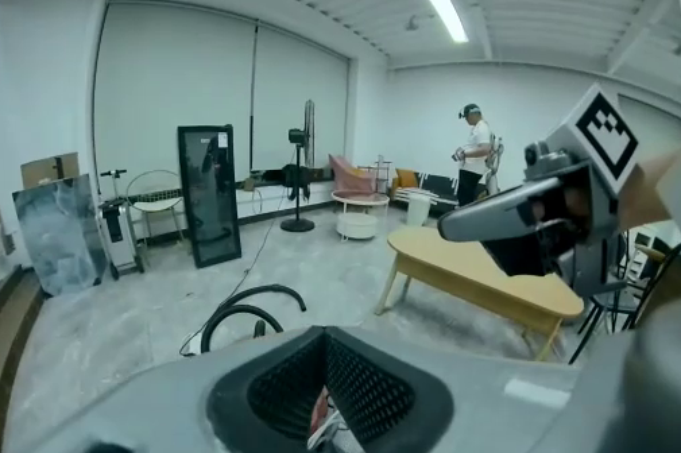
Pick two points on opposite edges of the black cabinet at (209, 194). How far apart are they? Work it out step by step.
Physical size ≈ 38.0 cm
Edge pixels: (183, 197), (235, 193)
Size in pixels = √((235 − 183)² + (197 − 193)²) = 52 px
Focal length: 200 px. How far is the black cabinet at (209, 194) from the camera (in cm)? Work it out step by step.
Distance = focal length × physical size / size in pixels = 200 × 38.0 / 52 = 146.2 cm
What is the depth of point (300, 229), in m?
2.321
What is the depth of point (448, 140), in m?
3.097
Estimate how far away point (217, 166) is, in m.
1.364
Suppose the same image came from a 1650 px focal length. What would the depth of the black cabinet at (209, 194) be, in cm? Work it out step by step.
Distance = focal length × physical size / size in pixels = 1650 × 38.0 / 52 = 1205.8 cm
